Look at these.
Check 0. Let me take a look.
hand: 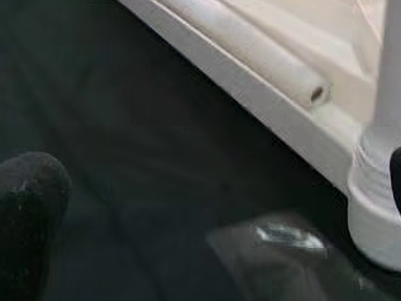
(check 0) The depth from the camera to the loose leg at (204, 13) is 351 mm.
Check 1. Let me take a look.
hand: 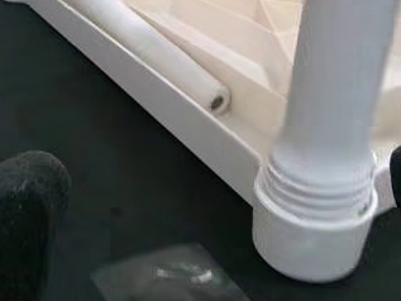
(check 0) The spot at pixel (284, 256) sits 237 mm from the camera.
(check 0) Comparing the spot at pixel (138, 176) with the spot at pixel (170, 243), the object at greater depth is the spot at pixel (138, 176).
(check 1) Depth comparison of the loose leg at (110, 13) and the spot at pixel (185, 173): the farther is the loose leg at (110, 13).
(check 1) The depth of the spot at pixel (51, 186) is 90 mm.
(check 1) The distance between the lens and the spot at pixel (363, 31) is 156 mm.
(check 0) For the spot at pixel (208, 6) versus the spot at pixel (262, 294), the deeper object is the spot at pixel (208, 6).
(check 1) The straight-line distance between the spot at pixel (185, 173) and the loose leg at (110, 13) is 142 mm.
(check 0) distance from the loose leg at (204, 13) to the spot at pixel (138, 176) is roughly 131 mm
